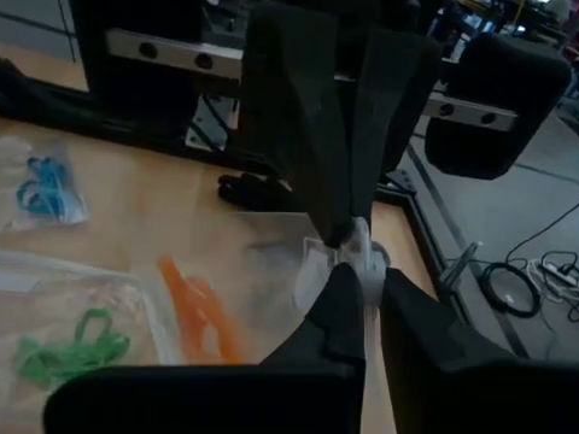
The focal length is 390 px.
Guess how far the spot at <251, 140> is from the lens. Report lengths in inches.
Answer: Approximately 6.3 in.
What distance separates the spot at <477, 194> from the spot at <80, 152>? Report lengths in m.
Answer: Approximately 2.305 m.
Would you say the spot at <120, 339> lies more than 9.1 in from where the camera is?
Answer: Yes.
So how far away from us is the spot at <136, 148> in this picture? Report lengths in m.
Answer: Approximately 0.513 m.
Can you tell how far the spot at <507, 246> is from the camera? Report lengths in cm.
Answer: Approximately 195.7 cm.
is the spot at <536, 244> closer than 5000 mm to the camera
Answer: Yes.
